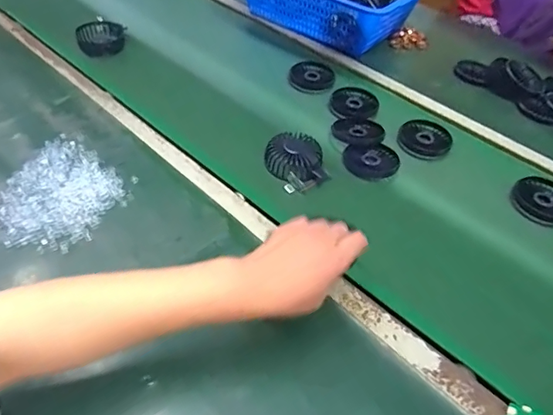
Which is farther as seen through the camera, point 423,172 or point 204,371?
point 423,172

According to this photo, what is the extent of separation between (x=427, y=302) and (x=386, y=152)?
0.776ft

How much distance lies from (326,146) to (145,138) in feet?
0.935

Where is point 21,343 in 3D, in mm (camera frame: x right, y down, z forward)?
(-190, 102, 324)

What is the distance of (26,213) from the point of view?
54.6 cm

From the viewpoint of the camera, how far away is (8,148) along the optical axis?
24.76 inches

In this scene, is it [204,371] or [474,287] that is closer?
[204,371]

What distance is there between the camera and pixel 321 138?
727 millimetres

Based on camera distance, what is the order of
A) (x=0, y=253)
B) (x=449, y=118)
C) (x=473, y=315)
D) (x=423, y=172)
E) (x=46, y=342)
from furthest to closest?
(x=449, y=118)
(x=423, y=172)
(x=473, y=315)
(x=0, y=253)
(x=46, y=342)

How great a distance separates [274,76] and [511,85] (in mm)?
456

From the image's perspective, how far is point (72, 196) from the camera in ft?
1.863

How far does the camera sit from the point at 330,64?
85.2 cm

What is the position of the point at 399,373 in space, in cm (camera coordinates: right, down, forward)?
(13.1, 17.7, 47.0)

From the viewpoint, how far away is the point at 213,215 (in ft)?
1.898

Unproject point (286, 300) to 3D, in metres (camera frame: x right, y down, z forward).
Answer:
(0.009, 0.081, 0.385)

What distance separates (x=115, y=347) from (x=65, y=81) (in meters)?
0.558

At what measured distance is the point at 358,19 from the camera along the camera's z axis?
83.8 cm

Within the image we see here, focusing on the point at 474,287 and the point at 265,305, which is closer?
the point at 265,305

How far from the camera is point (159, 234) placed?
1.834 feet

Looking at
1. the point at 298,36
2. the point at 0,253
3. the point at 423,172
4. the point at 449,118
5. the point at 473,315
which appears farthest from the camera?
the point at 298,36

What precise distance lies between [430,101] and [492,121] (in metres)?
0.119

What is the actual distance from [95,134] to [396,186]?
1.529 ft

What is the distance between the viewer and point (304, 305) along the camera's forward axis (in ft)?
1.322
